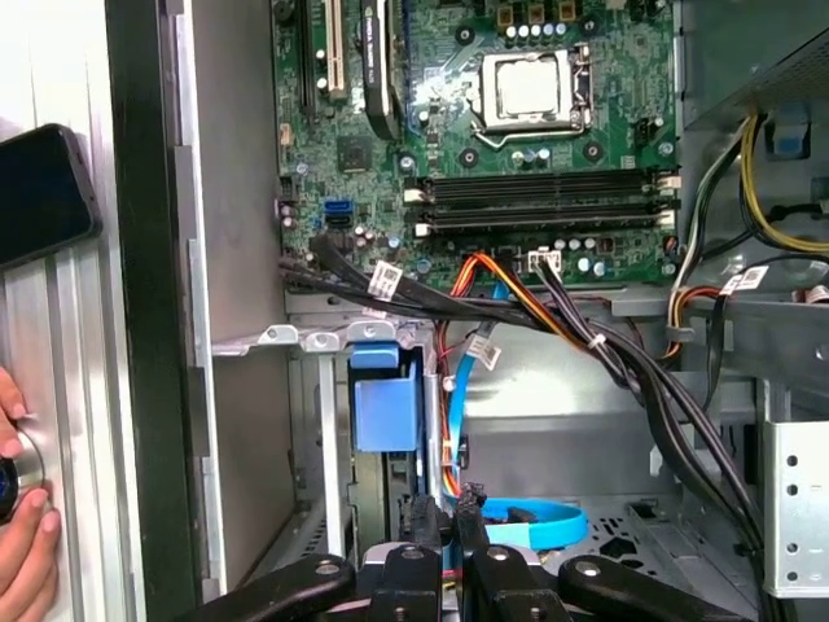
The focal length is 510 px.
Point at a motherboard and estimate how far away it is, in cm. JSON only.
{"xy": [454, 128], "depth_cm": 31.5}
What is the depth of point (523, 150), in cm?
31.2
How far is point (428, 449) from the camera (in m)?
0.196
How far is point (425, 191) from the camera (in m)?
0.304
